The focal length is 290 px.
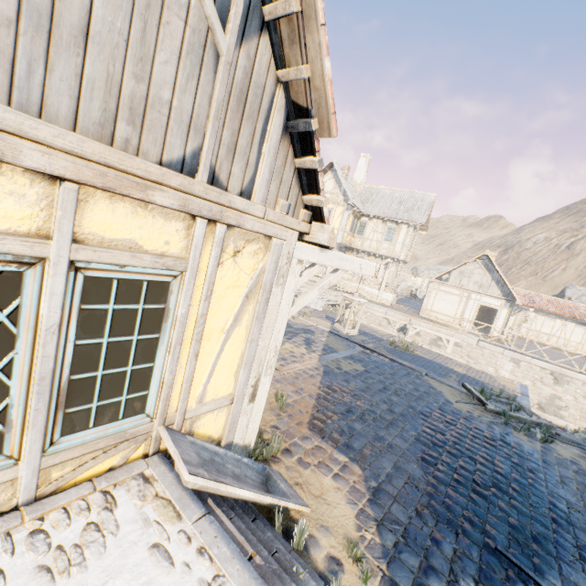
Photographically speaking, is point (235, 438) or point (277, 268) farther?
point (235, 438)

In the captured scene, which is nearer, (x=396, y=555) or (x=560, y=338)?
(x=396, y=555)

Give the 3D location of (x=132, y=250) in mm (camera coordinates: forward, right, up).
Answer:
(2008, -1101, 292)

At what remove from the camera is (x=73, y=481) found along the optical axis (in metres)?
2.18

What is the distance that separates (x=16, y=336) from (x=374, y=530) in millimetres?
3866

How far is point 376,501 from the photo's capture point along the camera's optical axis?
374 centimetres

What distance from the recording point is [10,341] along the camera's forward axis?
5.44 feet

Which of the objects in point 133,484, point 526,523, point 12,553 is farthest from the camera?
point 526,523

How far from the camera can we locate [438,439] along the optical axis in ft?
18.4

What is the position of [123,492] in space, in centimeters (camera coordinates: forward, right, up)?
(221, -128, -150)

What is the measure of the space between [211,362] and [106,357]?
965mm

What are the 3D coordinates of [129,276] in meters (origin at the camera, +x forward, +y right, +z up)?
(2.04, -1.14, 0.12)

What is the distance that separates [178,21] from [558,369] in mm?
23311

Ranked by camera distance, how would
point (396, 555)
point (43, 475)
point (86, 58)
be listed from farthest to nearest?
point (396, 555), point (43, 475), point (86, 58)

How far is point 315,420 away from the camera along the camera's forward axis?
5.16 metres

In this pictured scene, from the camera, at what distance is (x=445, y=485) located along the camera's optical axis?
14.4 feet

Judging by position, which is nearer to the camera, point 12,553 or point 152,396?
point 12,553

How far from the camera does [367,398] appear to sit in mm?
6543

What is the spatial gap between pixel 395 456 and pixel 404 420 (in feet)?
4.56

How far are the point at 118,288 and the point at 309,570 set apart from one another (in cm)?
289

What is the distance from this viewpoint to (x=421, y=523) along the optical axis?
359cm

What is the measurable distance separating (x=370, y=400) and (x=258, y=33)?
6408mm

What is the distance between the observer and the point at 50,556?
1.72 meters
